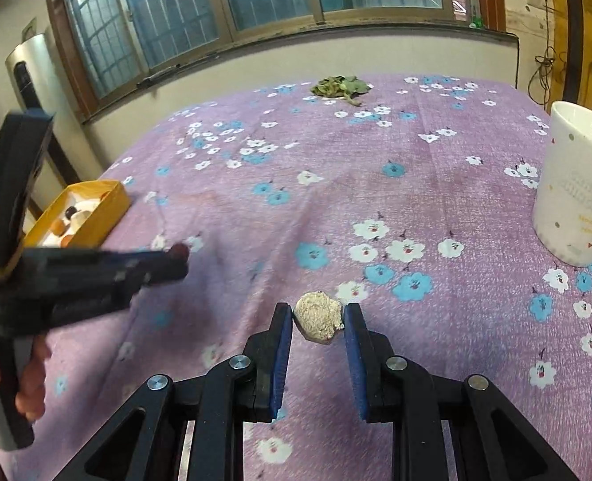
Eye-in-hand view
Report the depth value at the spot at <96, 233>. (in centimetres)
29.4 centimeters
Report the depth value at the spot at <382, 347>. (in centimetres)
8.7 centimeters
Report the depth value at the spot at <201, 388>. (in centimetres)
6.7 centimeters
Report the depth value at the spot at <158, 352>. (in centimetres)
17.2 centimeters
Report the depth value at the spot at <126, 275>. (in centimetres)
12.6 centimeters
Report the depth value at the spot at <412, 17>. (in centimetres)
82.6 centimeters
what is distance of the spot at <404, 84> to the camera
(in centimetres)
44.4 centimeters
